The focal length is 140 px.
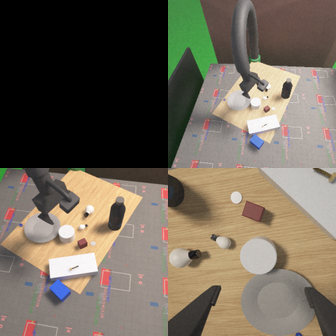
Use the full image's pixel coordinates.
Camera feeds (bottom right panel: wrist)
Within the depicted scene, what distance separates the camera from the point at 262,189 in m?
0.238

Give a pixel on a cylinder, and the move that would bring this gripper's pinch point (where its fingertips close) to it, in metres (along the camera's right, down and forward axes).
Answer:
[258,255], offset (0.002, -0.024, 0.109)

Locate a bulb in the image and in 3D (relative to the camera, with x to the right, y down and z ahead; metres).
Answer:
[221,241], at (-0.054, -0.019, 0.247)

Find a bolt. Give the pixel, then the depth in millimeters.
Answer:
(326, 173), 182 millimeters

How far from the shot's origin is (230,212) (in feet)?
0.839

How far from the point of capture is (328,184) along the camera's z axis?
19.2 cm

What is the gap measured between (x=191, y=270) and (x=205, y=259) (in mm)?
41

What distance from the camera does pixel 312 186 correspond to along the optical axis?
0.195 metres

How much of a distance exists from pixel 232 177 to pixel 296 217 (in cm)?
13.5

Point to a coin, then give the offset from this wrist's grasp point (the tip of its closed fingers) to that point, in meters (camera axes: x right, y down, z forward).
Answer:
(236,197), offset (-0.037, -0.128, 0.132)

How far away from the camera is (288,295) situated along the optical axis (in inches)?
10.71

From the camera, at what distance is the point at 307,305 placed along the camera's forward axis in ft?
0.862

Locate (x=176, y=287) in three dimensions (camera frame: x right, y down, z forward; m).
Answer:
(-0.167, 0.079, 0.311)

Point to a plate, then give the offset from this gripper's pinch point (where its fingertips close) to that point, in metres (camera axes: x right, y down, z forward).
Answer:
[277,302], offset (0.044, 0.076, 0.165)

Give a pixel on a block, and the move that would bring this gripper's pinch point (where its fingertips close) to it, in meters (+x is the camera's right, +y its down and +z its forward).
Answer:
[253,211], offset (-0.006, -0.095, 0.103)

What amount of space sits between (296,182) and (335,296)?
22.7cm

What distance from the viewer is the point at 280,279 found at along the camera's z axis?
10.34 inches

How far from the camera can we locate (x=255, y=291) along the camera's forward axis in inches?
10.87

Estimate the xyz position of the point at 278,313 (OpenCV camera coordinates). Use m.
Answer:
(0.057, 0.132, 0.285)

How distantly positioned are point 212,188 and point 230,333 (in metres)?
0.314
